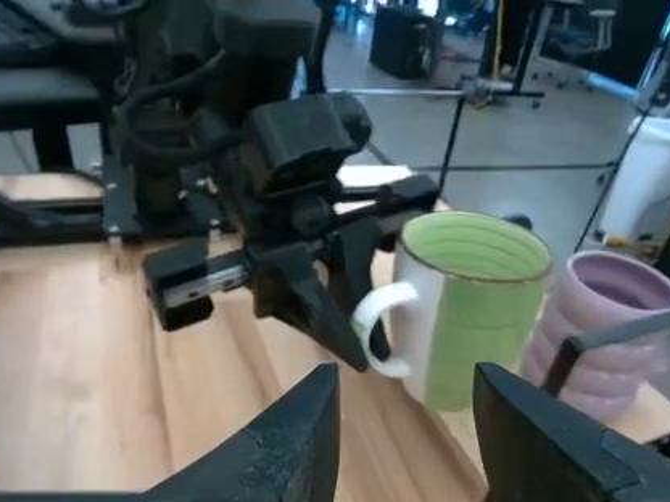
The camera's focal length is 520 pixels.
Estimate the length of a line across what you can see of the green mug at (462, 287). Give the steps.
Actual size ≈ 12.0 cm
Endpoints: (414, 396), (494, 217)
Size in pixels = √((494 - 414)² + (396 - 217)²) = 196 px
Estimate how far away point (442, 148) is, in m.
3.25
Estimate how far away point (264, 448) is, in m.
0.07
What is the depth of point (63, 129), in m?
0.80
